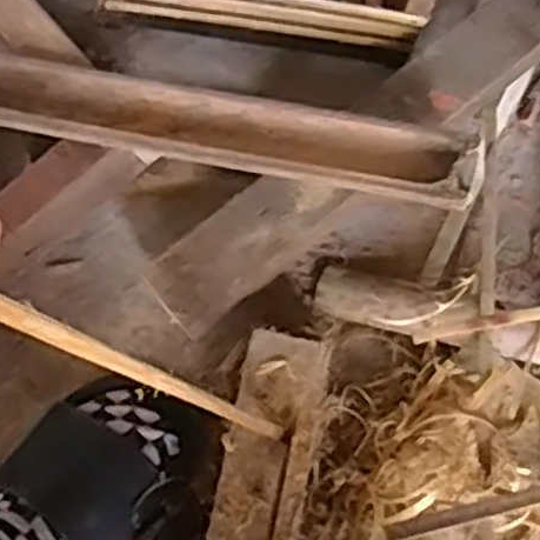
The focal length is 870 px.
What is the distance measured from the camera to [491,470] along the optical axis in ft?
2.21

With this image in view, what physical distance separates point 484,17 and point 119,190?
0.35 meters

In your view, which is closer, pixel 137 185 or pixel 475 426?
pixel 475 426

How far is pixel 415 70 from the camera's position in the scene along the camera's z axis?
2.389 feet

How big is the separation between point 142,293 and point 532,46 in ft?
1.33

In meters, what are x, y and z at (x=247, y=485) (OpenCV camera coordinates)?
(-0.014, 0.154, 0.654)

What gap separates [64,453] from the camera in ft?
2.22

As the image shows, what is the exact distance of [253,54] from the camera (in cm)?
85.1

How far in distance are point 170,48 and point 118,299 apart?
10.09 inches

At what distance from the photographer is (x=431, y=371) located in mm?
704

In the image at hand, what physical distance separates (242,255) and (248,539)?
21.4cm

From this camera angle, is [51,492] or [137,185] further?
[137,185]

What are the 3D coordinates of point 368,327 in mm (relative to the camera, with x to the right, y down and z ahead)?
(85, 49, 747)

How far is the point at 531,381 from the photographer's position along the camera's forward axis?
70.8cm

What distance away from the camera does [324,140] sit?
0.68 m

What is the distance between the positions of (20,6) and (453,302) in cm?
44.5

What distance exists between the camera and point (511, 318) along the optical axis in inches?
26.41

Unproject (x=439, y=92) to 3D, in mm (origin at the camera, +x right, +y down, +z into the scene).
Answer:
(144, -152, 725)

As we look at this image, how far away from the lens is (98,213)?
2.658ft

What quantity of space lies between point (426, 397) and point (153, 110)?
317mm
